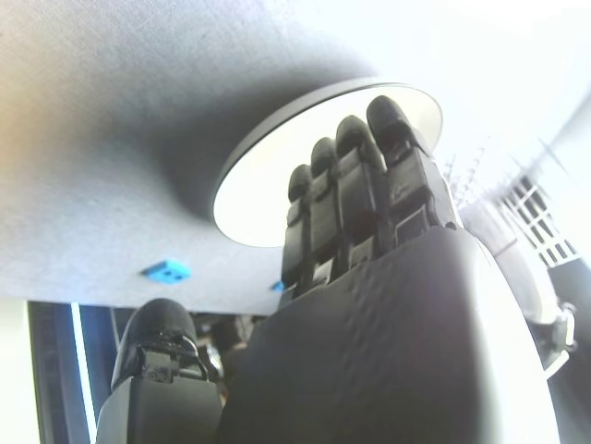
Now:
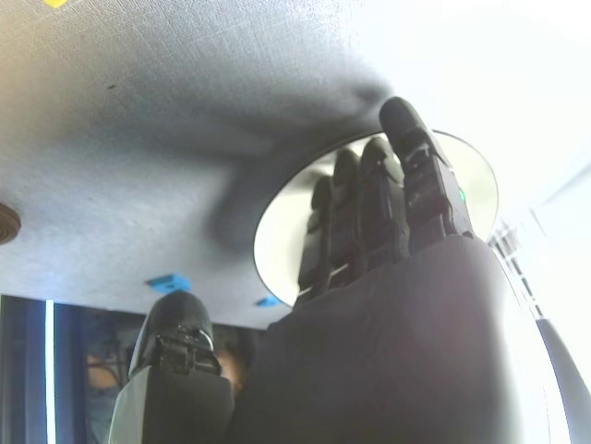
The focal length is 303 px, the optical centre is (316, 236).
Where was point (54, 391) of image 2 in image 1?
[91, 394]
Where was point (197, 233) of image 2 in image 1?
[174, 211]
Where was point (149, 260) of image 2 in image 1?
[136, 247]
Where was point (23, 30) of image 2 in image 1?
out of view
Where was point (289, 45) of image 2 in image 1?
out of view
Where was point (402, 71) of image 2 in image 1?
out of view
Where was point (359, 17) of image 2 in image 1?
out of view
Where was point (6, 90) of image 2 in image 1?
out of view
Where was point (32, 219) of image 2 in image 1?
out of view
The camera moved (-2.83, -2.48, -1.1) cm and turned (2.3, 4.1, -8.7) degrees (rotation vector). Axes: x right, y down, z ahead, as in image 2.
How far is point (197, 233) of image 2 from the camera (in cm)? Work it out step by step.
In image 1: (174, 211)
Lens distortion: small
Corrected for the turn = (174, 211) rotated by (-2.3, -4.1, 8.7) degrees = (152, 199)
Disparity in x = 152 - 197 = -45 px
Pixels from centre = 152 - 316 = -164 px
Depth = (focal length · move right - pixels from centre · move ahead) / disparity = (303 · (-2.83) - (-164) · (-1.1)) / (-45) = (-857.49 - 180.4) / (-45) = -1037.89 / (-45) = 23.1 cm
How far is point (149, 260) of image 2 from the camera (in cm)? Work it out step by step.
In image 1: (136, 247)
Lens distortion: small
Corrected for the turn = (136, 247) rotated by (-2.3, -4.1, 8.7) degrees = (105, 230)
Disparity in x = 105 - 149 = -44 px
Pixels from centre = 105 - 316 = -211 px
Depth = (focal length · move right - pixels from centre · move ahead) / disparity = (303 · (-2.83) - (-211) · (-1.1)) / (-44) = (-857.49 - 232.1) / (-44) = -1089.59 / (-44) = 24.8 cm
